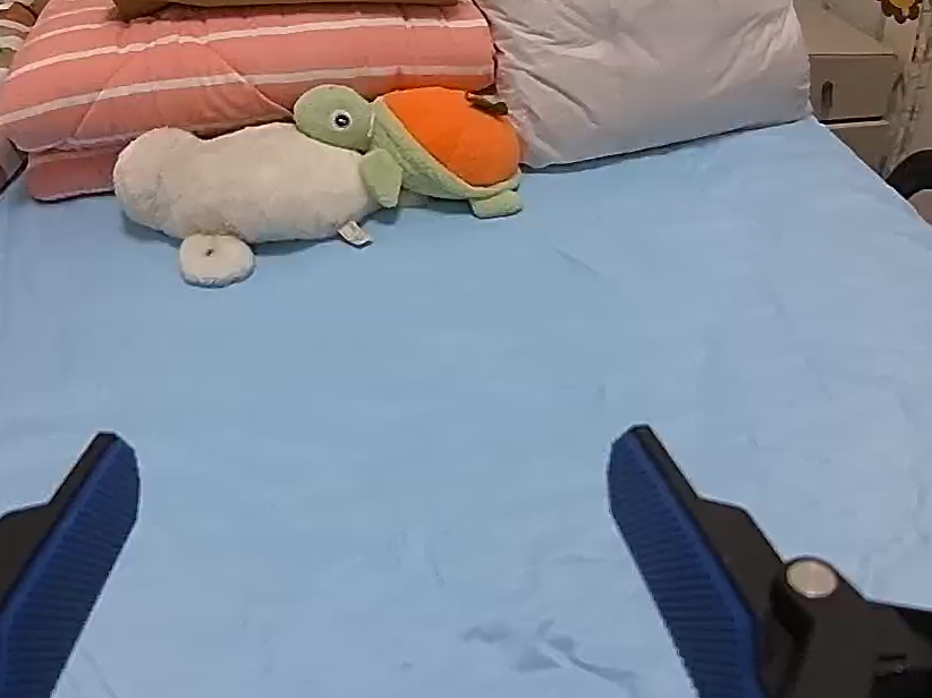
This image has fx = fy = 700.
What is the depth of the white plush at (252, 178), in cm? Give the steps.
Real span ≈ 21.2 cm
Edge pixels: (149, 227), (327, 144)
Apparent span = √((327 − 149)² + (227 − 144)²) = 196 px
Depth = focal length × real span ÷ apparent span = 700 × 21.2 ÷ 196 = 75.7 cm
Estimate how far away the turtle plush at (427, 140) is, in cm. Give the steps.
Real span ≈ 24.9 cm
Edge pixels: (296, 104), (517, 165)
Apparent span = √((517 − 296)² + (165 − 104)²) = 229 px
Depth = focal length × real span ÷ apparent span = 700 × 24.9 ÷ 229 = 76.1 cm
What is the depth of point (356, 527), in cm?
46.7
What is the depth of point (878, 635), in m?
0.060
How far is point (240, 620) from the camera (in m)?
0.414
